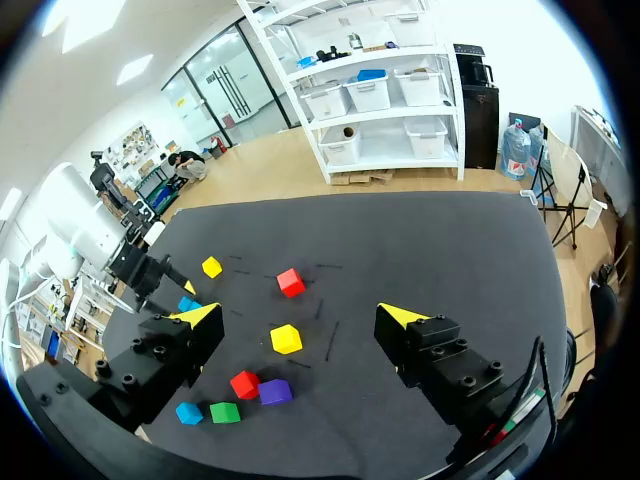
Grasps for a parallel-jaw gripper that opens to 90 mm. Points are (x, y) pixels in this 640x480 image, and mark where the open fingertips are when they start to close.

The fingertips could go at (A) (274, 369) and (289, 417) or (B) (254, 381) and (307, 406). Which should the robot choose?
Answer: A

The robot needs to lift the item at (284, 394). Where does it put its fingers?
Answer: [[270, 410], [291, 376]]

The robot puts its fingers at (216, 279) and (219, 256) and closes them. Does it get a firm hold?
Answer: Yes

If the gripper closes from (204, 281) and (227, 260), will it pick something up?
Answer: No

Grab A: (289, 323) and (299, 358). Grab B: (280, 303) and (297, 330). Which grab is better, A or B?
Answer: A

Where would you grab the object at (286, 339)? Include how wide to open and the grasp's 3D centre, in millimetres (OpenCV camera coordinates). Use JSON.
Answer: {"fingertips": [[284, 364], [292, 319]], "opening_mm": 71, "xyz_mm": [-26, 153, 269]}

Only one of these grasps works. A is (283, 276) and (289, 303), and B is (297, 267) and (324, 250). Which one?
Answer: A

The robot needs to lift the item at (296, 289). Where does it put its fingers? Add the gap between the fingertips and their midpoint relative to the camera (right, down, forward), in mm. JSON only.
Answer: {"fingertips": [[279, 293], [308, 277]], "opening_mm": 54, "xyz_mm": [-20, 85, 333]}

